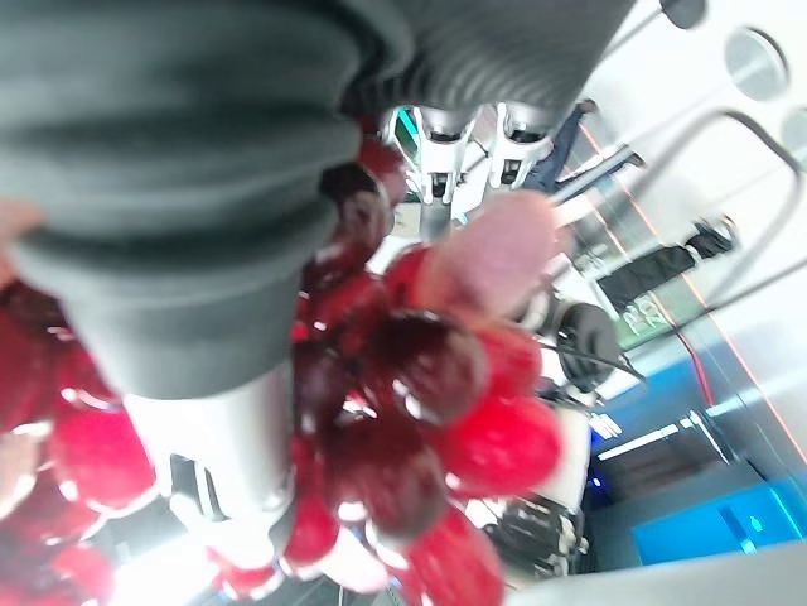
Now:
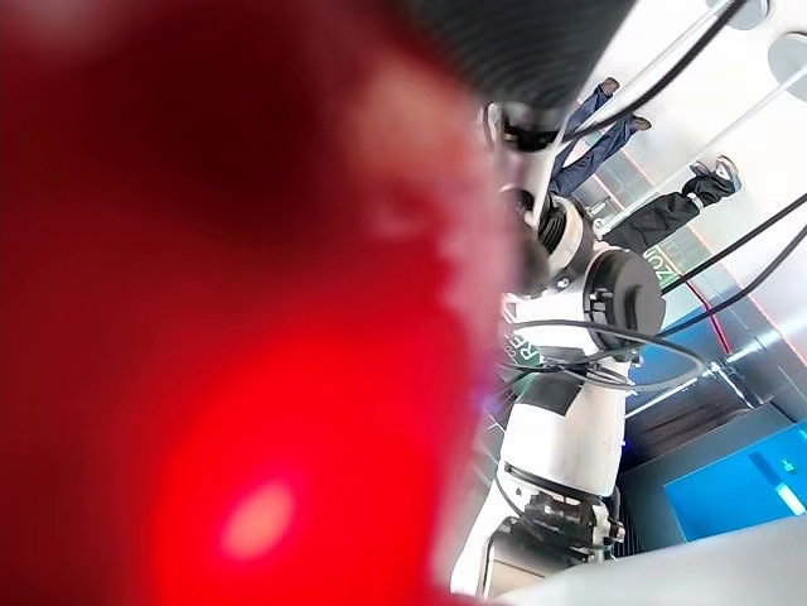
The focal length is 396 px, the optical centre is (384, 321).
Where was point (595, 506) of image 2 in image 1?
[562, 517]
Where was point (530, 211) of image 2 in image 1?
moved
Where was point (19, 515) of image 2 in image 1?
on the gripper
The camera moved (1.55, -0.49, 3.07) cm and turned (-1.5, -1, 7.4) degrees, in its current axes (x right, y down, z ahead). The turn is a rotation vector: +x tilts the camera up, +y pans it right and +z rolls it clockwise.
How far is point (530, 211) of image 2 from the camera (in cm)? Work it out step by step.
Match in image 1: it moved, so can't triangulate
Estimated depth ≈ 21.0 cm
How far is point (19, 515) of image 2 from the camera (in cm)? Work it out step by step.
Match in image 1: it moves with the camera, so can't triangulate
Estimated depth ≈ 5.4 cm
